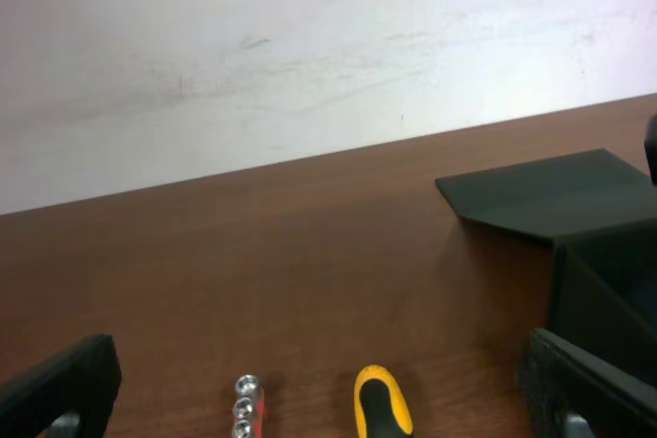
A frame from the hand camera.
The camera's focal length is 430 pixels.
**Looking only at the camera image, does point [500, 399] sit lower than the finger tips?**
Yes.

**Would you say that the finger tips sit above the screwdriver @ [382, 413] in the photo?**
Yes.

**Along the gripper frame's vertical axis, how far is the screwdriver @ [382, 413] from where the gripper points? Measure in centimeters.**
In the gripper frame, the vertical correction needed to align with the screwdriver @ [382, 413] is 13.2 centimeters down.

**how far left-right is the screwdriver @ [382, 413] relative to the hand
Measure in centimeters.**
Measured left/right from the fingertips, the screwdriver @ [382, 413] sits 3.3 centimeters to the right.

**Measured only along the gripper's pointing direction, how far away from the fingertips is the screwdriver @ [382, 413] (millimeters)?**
In the gripper's forward direction, the gap from the tips to the screwdriver @ [382, 413] measures 86 millimeters.

